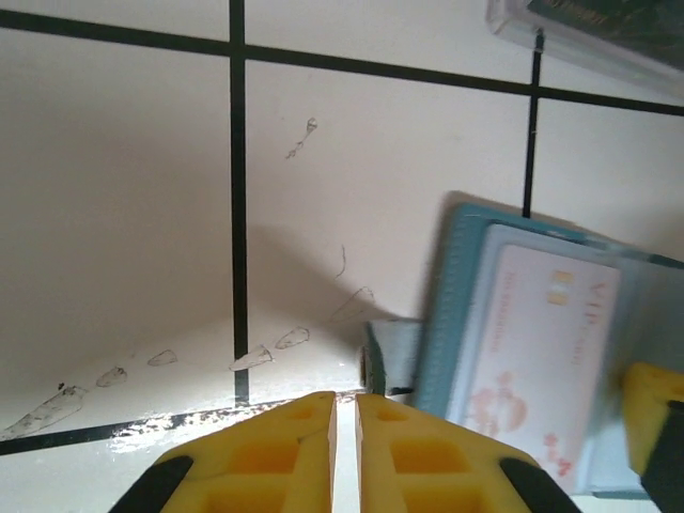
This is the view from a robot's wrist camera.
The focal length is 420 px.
does the white credit card at 552,301 fall within 55 millimeters of gripper tips
(Y/N)

N

